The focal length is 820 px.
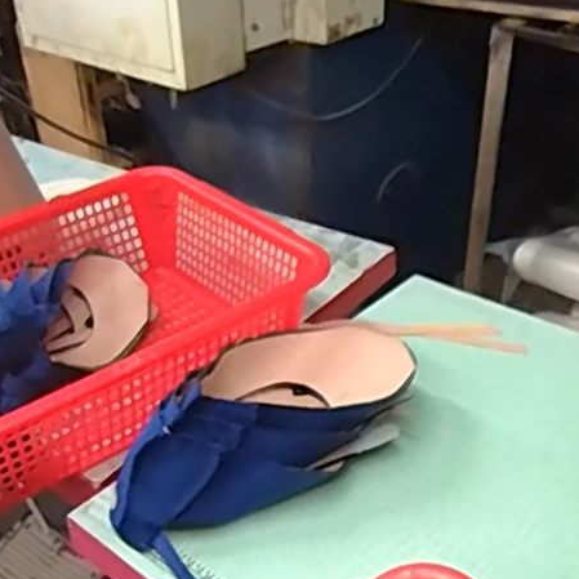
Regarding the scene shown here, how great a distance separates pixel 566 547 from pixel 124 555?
13.11 inches

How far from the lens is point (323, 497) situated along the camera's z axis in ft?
2.15

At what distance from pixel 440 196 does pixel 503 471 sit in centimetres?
120.2

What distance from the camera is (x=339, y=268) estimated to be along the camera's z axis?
953 millimetres

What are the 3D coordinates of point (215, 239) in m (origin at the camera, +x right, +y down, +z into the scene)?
(-0.086, -0.057, 0.958)

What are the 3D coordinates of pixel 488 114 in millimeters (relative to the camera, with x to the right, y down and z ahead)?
(326, -285, 1424)

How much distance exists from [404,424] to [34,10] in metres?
1.19

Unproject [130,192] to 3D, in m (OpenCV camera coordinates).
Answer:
(-0.178, -0.107, 0.929)

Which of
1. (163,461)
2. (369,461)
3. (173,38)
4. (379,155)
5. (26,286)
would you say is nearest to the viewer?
(163,461)

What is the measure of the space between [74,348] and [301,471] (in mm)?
302

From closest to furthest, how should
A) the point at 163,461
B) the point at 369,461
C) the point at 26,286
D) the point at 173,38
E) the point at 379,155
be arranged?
the point at 163,461, the point at 369,461, the point at 26,286, the point at 173,38, the point at 379,155

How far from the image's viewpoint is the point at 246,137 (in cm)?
163.9

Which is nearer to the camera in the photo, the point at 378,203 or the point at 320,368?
the point at 320,368

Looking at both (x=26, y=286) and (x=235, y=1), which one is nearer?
(x=26, y=286)

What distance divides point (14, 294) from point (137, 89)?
1080 mm

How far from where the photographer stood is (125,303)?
2.786ft

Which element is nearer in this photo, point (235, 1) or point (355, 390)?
point (355, 390)

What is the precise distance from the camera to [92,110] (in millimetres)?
1762

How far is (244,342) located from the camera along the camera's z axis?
72.4cm

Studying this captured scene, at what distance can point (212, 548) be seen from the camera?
0.61 meters

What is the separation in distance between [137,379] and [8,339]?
6.04 inches

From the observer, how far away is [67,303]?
32.90 inches

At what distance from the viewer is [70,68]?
5.468ft
